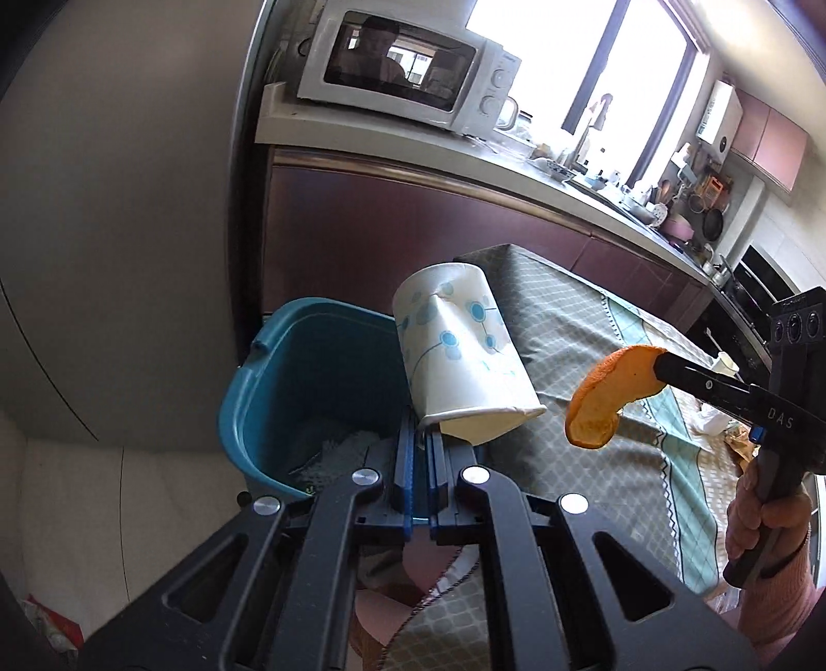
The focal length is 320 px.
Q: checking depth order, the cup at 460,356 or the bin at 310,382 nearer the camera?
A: From the camera's viewpoint, the closer of the cup at 460,356 and the bin at 310,382 is the cup.
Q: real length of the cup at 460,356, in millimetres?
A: The object referred to as the cup at 460,356 is roughly 82mm long.
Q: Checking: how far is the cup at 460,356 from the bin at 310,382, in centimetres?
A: The distance of the cup at 460,356 from the bin at 310,382 is about 26.8cm.
